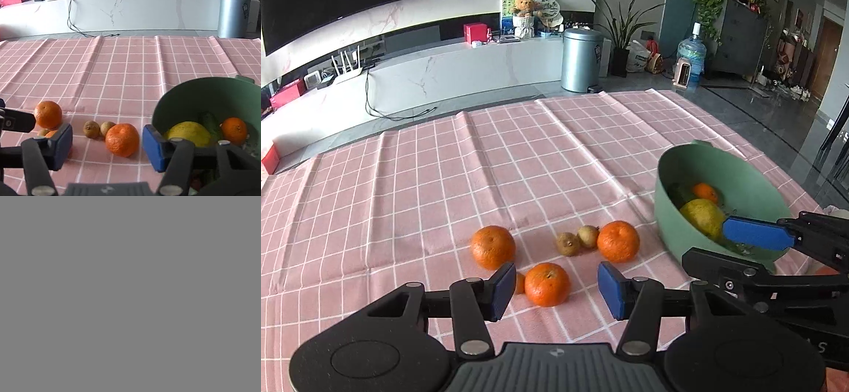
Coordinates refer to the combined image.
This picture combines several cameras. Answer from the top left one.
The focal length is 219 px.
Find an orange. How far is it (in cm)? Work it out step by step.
Pixel: (122, 139)
Opposite edges: (122, 123), (122, 157)
Apparent size = 157 - 123 = 34 px
Real size ~ 4.5 cm
Depth = focal length * real size / apparent size = 219 * 4.5 / 34 = 29.0 cm
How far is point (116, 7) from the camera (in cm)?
168.7
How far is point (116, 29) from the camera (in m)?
1.785
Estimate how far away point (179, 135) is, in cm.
20.5
